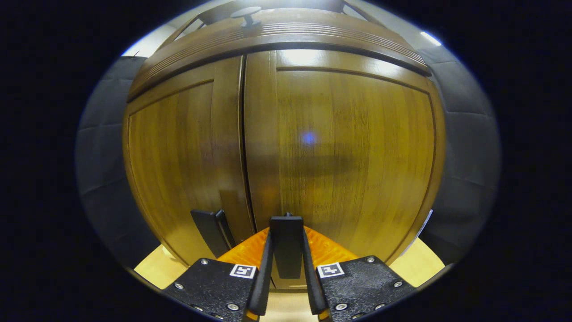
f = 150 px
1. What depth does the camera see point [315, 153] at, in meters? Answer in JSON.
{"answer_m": 0.127}
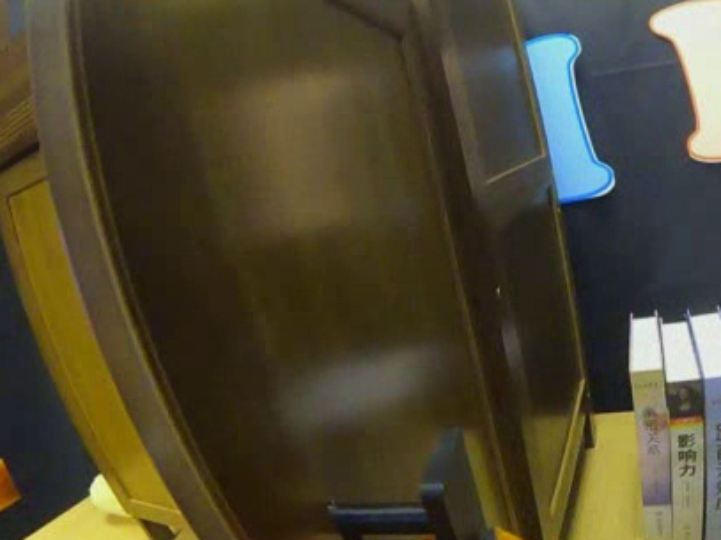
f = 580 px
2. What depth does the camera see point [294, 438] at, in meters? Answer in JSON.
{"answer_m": 0.137}
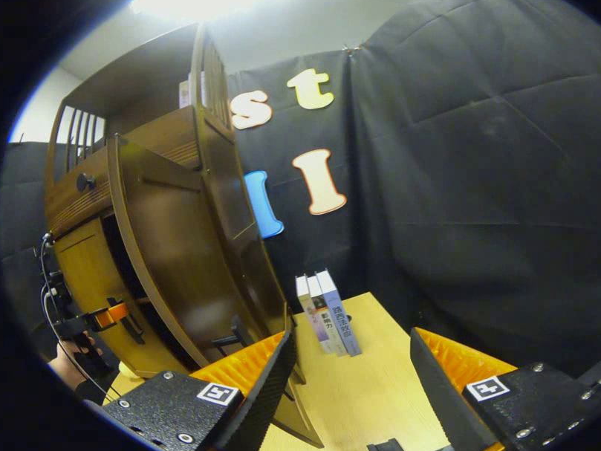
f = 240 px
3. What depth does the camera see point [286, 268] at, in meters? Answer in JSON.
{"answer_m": 1.045}
